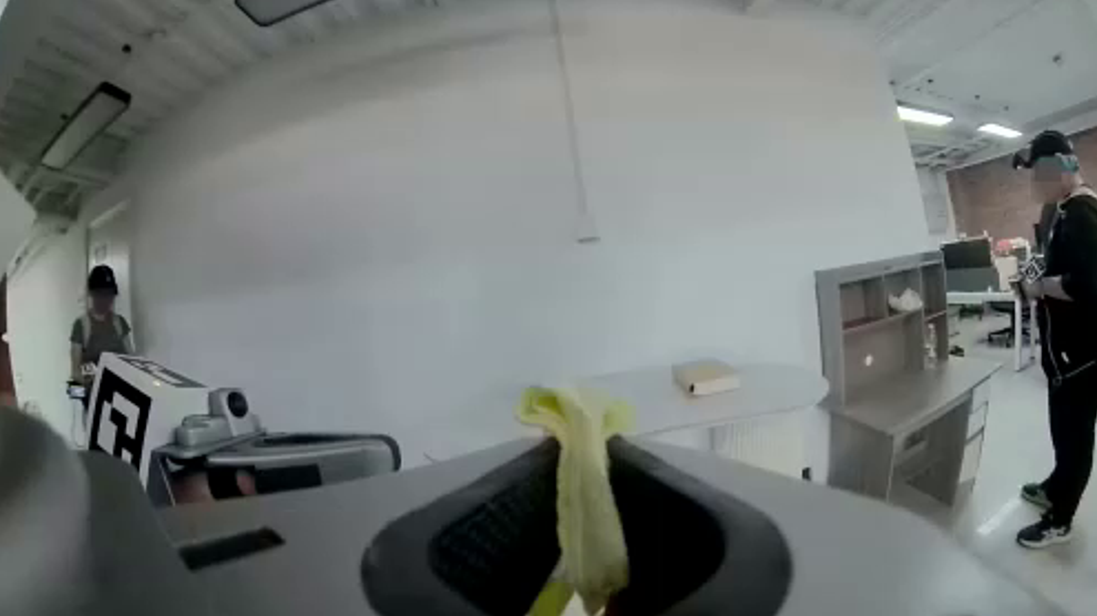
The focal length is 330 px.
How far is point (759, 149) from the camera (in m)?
1.35
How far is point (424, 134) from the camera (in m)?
1.26
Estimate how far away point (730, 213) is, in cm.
133.0
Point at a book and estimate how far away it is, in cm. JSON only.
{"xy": [708, 380], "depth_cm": 90.4}
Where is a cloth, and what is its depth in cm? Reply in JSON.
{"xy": [579, 501], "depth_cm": 8.4}
